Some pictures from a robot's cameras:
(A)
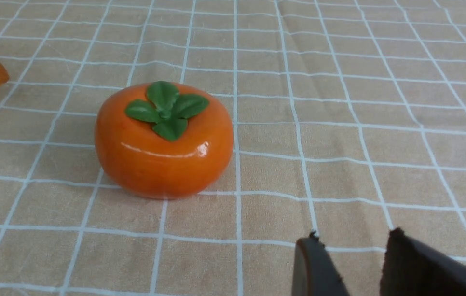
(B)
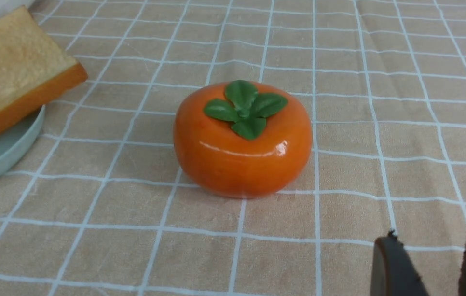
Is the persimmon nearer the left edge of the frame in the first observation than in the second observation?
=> yes
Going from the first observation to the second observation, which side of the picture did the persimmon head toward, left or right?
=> right
